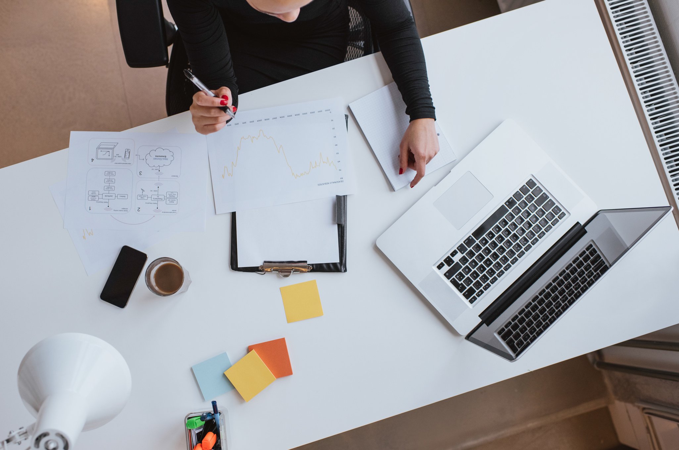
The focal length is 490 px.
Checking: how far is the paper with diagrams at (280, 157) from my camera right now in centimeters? 102.5 cm
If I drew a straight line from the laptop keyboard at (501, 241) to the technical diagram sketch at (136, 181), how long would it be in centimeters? 77.1 cm
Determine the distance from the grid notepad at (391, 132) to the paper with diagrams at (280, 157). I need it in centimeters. 24.3 cm
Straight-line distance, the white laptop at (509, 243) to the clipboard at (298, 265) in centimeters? 43.2 cm
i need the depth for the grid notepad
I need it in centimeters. 104.3 cm
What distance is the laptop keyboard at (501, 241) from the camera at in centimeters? 98.5 cm
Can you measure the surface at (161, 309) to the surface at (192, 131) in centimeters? 38.3 cm
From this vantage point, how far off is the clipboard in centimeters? 99.9 cm
